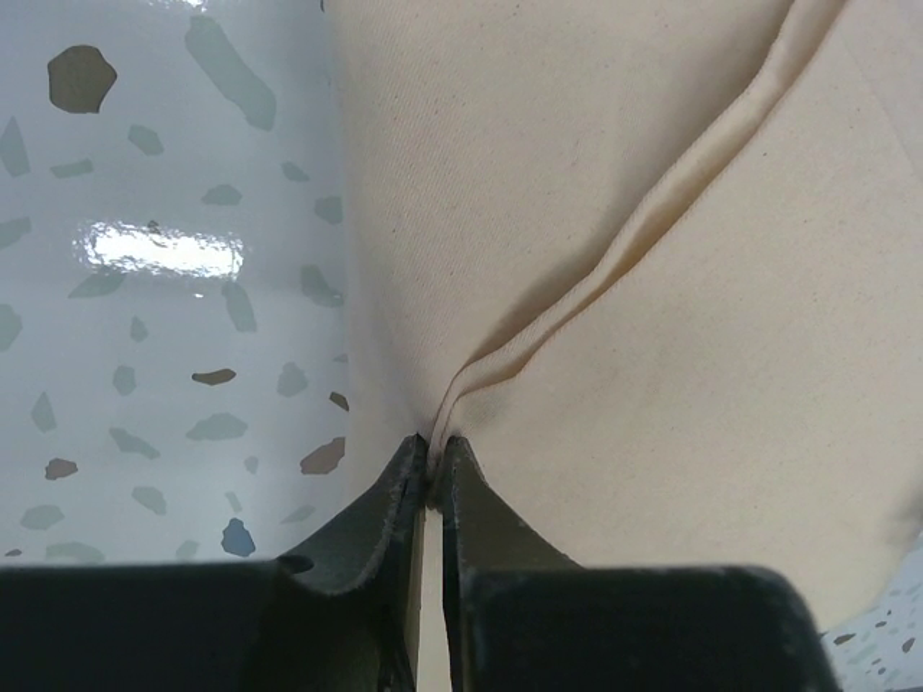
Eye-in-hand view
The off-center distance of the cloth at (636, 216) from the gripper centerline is 2.6 inches right.
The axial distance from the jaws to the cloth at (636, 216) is 3.1 inches.
